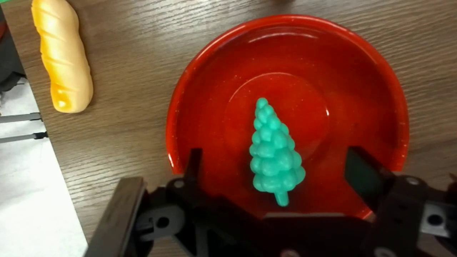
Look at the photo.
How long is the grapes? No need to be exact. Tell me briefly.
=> Estimated 9 centimeters.
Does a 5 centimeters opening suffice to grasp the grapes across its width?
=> yes
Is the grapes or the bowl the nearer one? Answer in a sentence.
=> That's the bowl.
